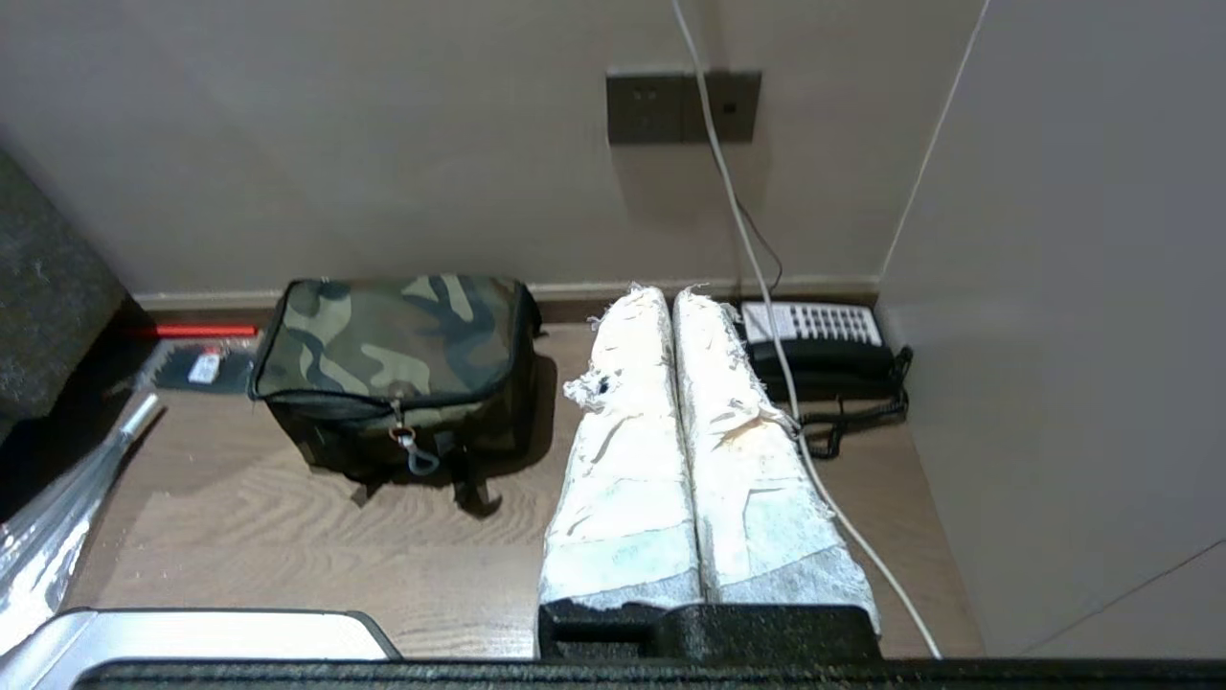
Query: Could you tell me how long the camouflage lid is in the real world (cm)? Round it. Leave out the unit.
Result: 32
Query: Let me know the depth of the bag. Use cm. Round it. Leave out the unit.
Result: 74
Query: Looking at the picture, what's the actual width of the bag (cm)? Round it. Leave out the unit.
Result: 35
